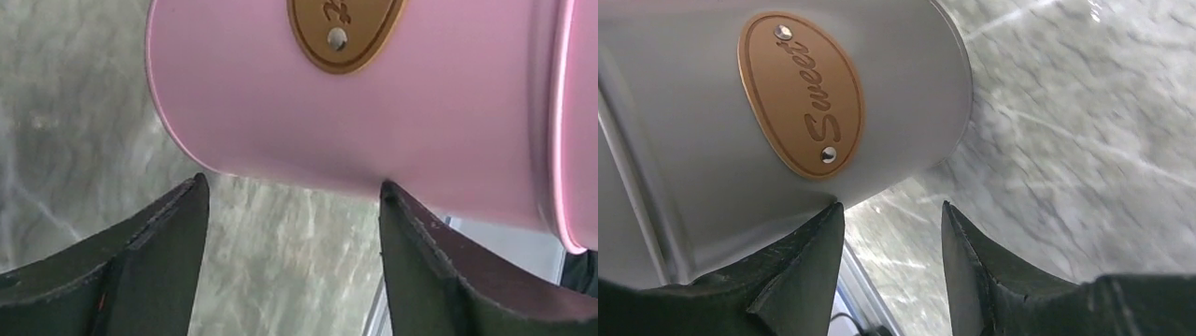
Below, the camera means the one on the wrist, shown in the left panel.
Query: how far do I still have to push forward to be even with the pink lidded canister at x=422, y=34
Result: 13 mm
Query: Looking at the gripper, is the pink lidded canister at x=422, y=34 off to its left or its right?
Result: right
